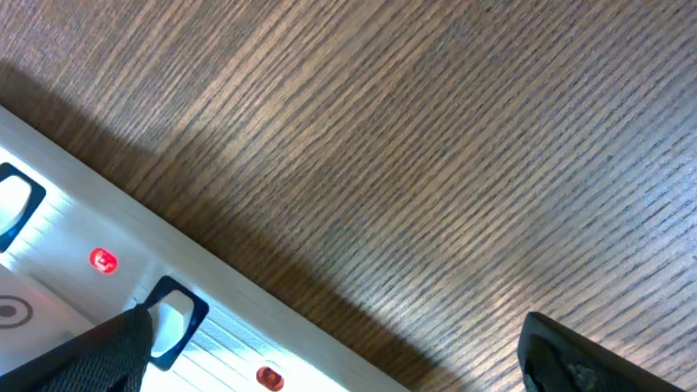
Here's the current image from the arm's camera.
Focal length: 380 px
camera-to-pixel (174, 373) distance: 0.10m
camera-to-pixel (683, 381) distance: 0.10m
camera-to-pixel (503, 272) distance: 0.10m
